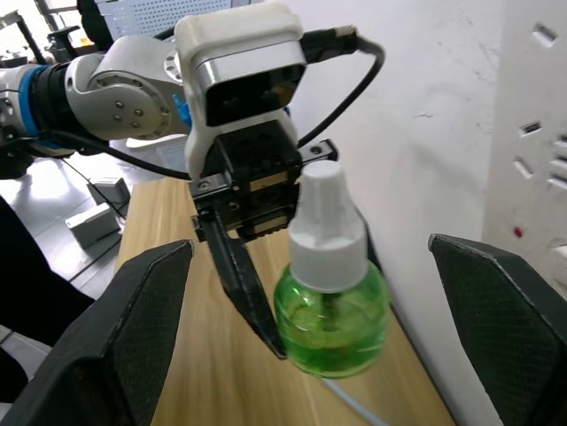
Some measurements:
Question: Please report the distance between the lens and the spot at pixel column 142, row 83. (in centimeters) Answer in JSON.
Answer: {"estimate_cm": 21.2}

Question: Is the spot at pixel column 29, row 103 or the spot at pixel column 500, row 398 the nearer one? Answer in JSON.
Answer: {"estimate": "spot at pixel column 500, row 398"}

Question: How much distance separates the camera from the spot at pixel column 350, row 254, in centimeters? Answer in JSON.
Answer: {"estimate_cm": 11.1}

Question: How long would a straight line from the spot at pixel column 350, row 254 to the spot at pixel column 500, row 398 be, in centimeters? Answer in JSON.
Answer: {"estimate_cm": 5.2}

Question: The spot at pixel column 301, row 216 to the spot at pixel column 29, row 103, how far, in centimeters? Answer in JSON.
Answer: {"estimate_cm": 22.1}

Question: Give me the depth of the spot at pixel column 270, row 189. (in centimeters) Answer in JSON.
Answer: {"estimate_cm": 17.1}

